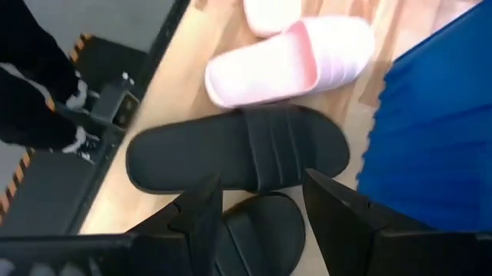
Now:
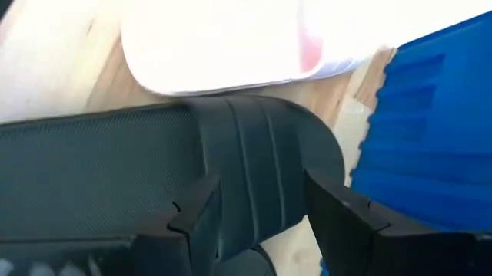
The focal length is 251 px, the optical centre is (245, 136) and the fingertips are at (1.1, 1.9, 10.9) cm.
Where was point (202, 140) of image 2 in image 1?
[249, 135]
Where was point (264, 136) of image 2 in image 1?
[286, 132]
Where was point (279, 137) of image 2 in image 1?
[296, 132]
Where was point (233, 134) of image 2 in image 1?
[266, 131]
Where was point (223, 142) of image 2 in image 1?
[261, 136]
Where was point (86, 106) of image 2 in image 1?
[188, 116]
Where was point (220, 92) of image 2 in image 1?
[260, 104]
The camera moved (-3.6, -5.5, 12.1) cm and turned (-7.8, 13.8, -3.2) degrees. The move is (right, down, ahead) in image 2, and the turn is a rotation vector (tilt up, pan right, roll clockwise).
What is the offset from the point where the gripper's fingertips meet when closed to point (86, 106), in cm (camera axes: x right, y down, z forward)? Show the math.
Same point in image 1: (188, 116)
Lens distortion: small
Corrected for the turn = (188, 116) rotated by (7.8, -13.8, 3.2) degrees = (120, 72)
Shift in x = 120 - 86 = 34 px
Pixels from centre = 120 - 245 = -125 px
Depth = (focal length * move right - pixels from centre * move ahead) / shift = (251 * (-3.6) - (-125) * 12.1) / 34 = (-903.6 - (-1512.5)) / 34 = 608.9 / 34 = 17.9 cm
Right of the camera = (x - centre x) * depth / focal length = (86 - 245) * 17.9 / 251 = -11.3 cm
Down from the camera = (y - centre y) * depth / focal length = (106 - 136) * 17.9 / 251 = -2.1 cm
Offset = (right, down, depth) - fingertips = (-11.3, -2.1, 17.9) - (1.1, 1.9, 10.9) = (-12.4, -4.0, 7.0) cm
Would closing now pinch that exact spot? no
